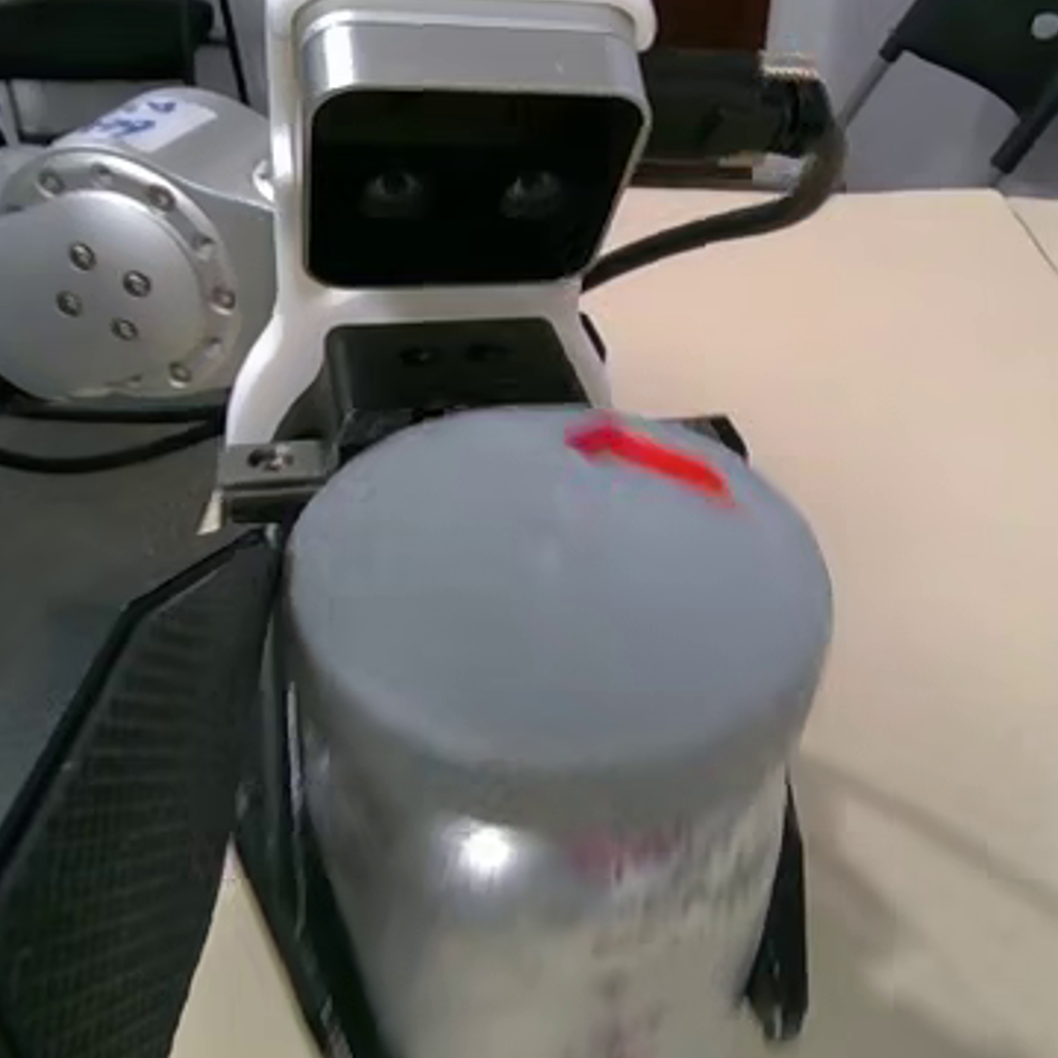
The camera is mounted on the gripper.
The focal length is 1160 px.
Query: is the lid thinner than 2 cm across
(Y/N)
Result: N
